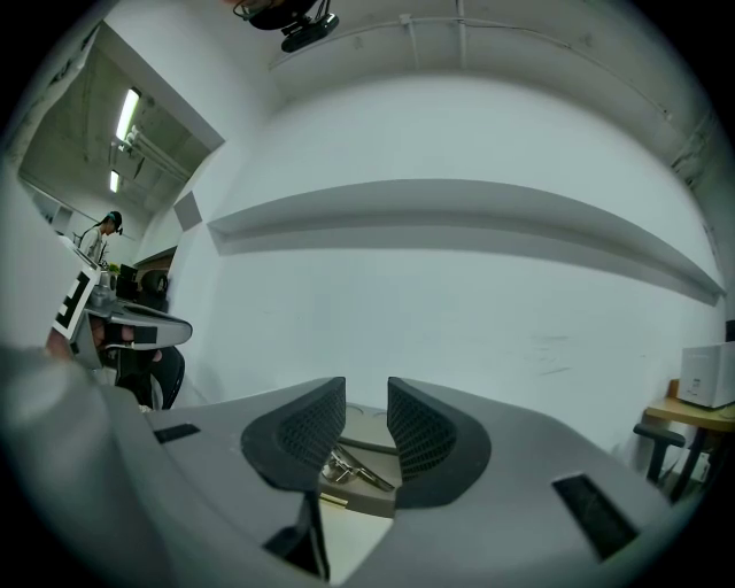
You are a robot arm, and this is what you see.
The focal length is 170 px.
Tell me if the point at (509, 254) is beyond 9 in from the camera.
Yep.
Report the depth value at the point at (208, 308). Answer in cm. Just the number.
84.5
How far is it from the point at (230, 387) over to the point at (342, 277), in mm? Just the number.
779
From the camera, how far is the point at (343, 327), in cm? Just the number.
58.1
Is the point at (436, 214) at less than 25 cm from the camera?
Nope.
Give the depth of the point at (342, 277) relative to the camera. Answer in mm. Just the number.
634
